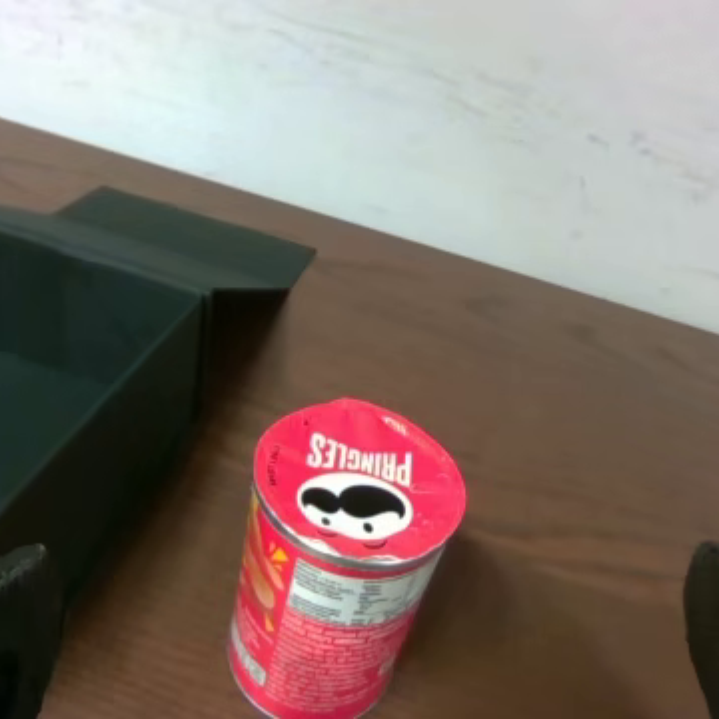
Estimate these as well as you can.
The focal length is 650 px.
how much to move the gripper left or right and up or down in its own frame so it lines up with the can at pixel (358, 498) 0.2 cm to the left, then 4.4 cm down.
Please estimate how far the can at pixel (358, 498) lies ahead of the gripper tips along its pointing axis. 8.2 cm.
